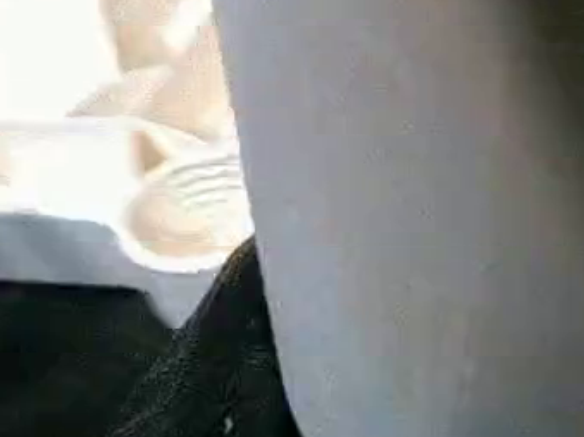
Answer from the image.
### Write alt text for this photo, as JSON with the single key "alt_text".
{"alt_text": "A blurry close-up with a large smooth grey surface on the right, bright overexposed pale shapes at the upper left, and dark areas at the lower left."}

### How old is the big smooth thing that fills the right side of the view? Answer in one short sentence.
I can't tell its age from a photo.

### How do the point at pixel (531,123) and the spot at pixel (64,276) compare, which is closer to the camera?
point at pixel (531,123)

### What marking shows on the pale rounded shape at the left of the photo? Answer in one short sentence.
It has several thin, roughly parallel curved lines across it.

